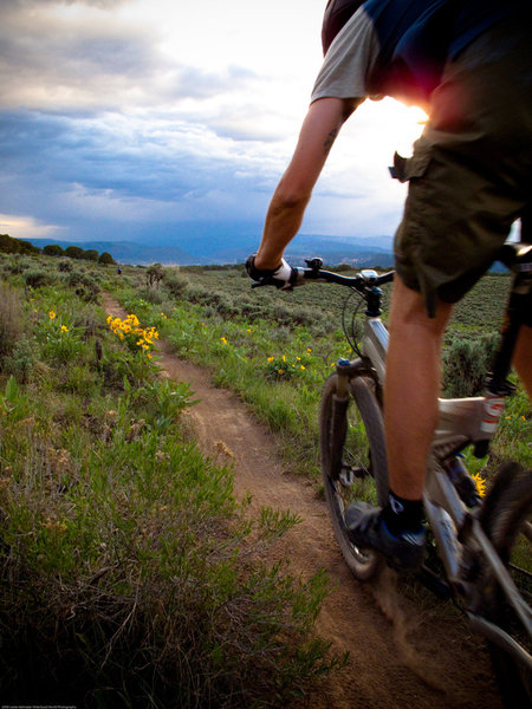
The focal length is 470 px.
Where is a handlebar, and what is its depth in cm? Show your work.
Location: (336, 278)
Edges: (253, 284), (393, 279)
Size in pixels = √((393 - 253)² + (284 - 279)²) = 140 px
Physical size ≈ 40.0 cm
Depth = focal length · physical size / size in pixels = 470 · 40.0 / 140 = 134.3 cm
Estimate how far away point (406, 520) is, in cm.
97.6
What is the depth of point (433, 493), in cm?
107.6
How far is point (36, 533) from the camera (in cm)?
102.4
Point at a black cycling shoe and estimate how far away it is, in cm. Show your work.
Location: (383, 539)
Edges: (345, 512), (422, 561)
Size in pixels = √((422 - 345)² + (561 - 512)²) = 91 px
Physical size ≈ 19.9 cm
Depth = focal length · physical size / size in pixels = 470 · 19.9 / 91 = 102.8 cm
